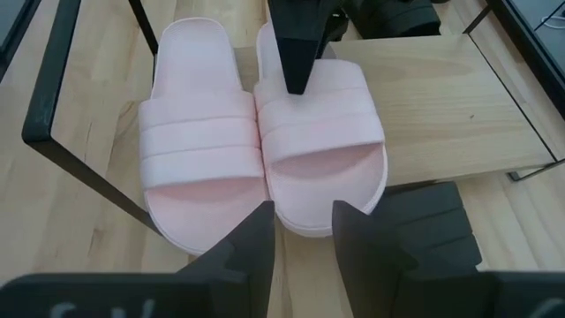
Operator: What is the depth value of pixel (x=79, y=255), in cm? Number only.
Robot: 26.2
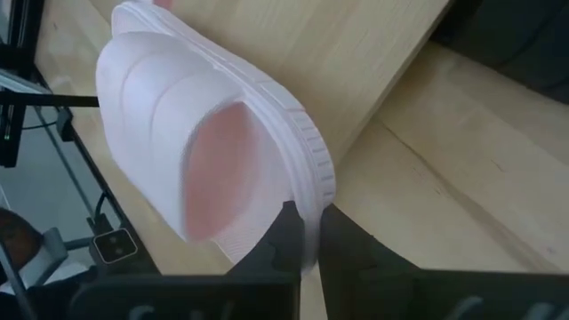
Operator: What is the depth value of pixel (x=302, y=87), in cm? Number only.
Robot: 17.8
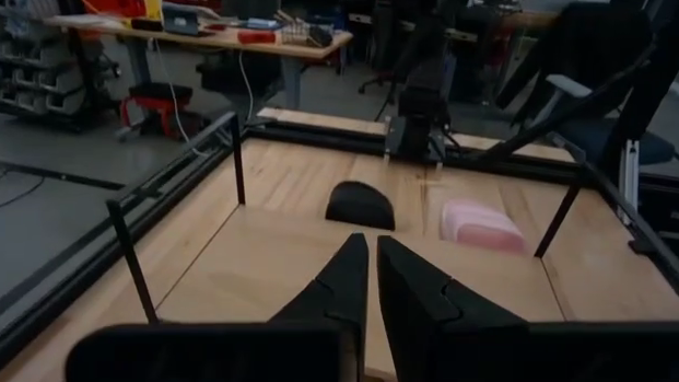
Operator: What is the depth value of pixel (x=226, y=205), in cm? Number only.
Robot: 58.9
